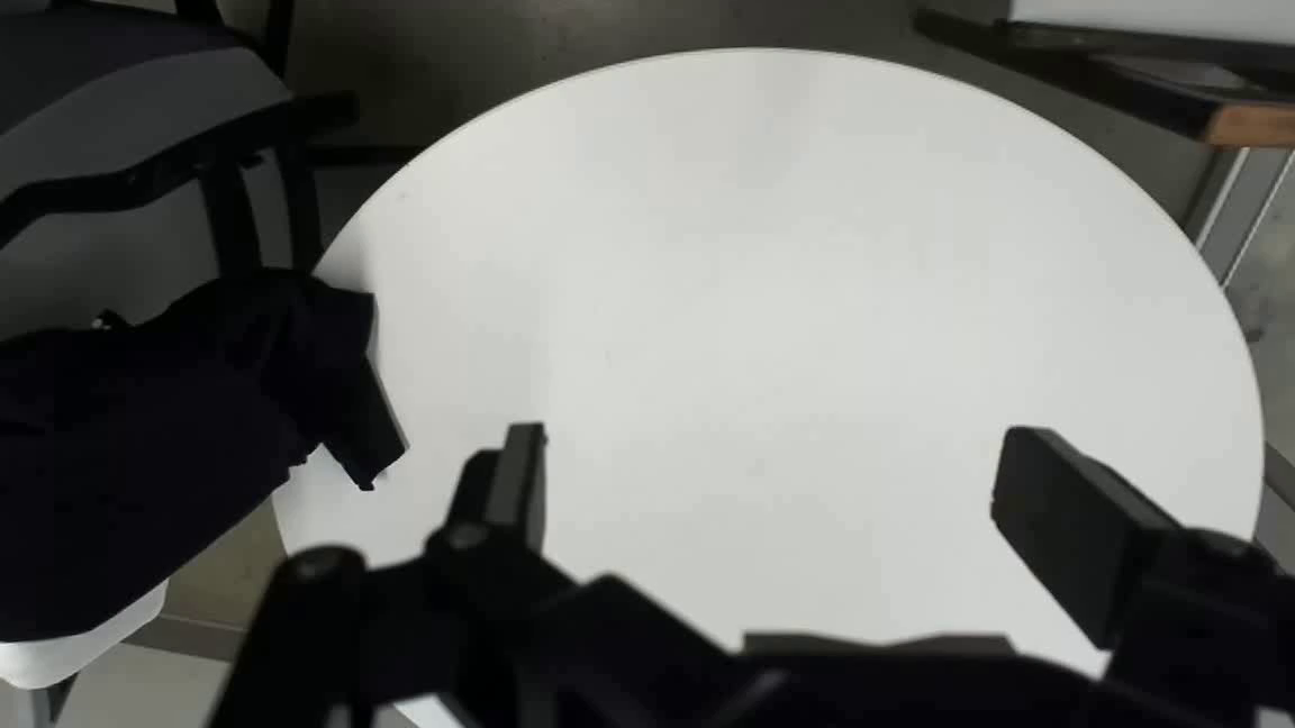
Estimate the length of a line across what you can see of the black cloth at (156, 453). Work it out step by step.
Physical size ≈ 15.8 cm
Edge pixels: (96, 330), (203, 548)
Size in the image = √((203 − 96)² + (548 − 330)²) = 243 px
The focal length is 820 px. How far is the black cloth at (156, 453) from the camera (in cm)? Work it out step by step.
Distance = focal length × physical size ÷ size in the image = 820 × 15.8 ÷ 243 = 53.3 cm
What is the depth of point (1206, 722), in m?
0.075
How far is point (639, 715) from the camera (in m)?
0.080
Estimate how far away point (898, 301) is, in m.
0.627
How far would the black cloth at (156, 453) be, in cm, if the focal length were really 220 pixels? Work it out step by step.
Distance = focal length × physical size ÷ size in the image = 220 × 15.8 ÷ 243 = 14.3 cm
